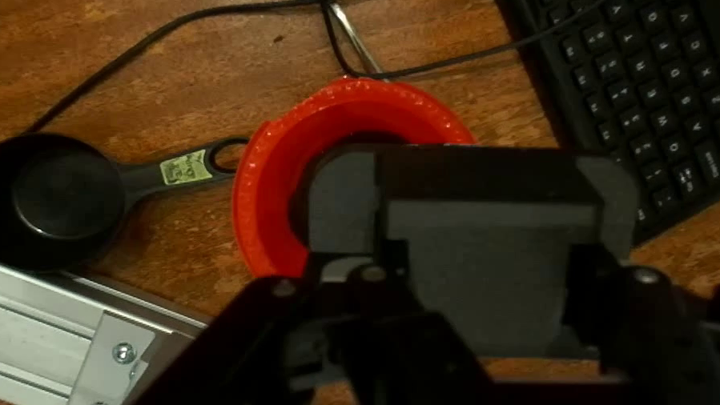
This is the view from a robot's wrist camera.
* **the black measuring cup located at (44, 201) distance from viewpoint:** 37 cm
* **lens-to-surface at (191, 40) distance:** 36 cm
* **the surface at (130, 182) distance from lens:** 34 cm
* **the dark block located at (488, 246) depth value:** 15 cm
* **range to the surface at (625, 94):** 36 cm
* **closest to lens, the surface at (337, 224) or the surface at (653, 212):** the surface at (337, 224)
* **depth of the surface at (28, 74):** 36 cm
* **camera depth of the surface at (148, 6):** 35 cm
